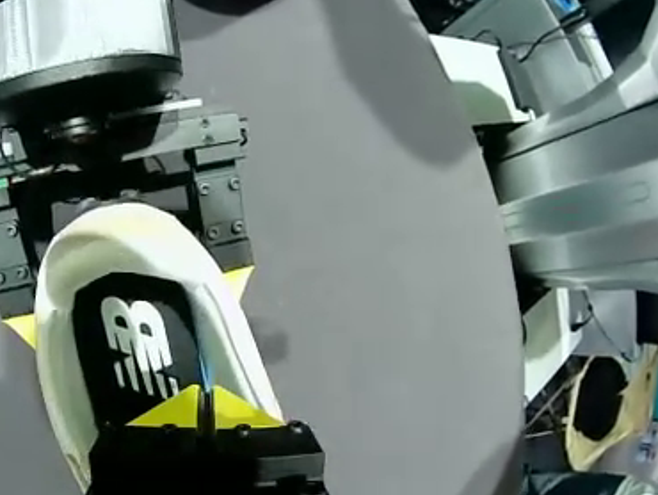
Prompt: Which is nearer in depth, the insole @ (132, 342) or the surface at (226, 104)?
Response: insole @ (132, 342)

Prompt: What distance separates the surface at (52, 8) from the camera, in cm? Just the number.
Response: 5.4

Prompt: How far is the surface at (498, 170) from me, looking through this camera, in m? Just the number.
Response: 0.713

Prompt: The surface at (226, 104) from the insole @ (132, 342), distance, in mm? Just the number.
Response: 166

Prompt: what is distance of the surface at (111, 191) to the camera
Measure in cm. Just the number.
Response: 19.2

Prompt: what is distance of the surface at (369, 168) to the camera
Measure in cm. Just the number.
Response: 28.5

